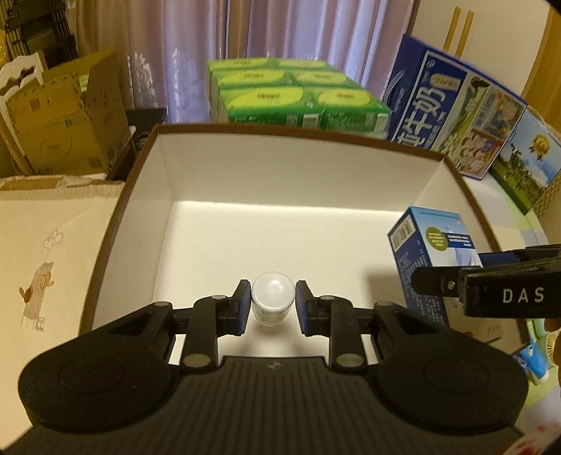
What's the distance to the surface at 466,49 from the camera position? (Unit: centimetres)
I'd estimate 58.2 centimetres.
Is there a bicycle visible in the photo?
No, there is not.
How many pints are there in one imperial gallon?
There are eight imperial pints in one imperial gallon.
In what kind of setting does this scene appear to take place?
The scene appears to be indoors, with curtains hanging in the background.
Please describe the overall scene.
A black gripper extends over a large open box with a white interior, and a small white rounded object is between its tips. A small blue and white carton is towards the right side of the box. Green packages, a larger blue box, a brown cardboard box and curtains can be seen behind it.
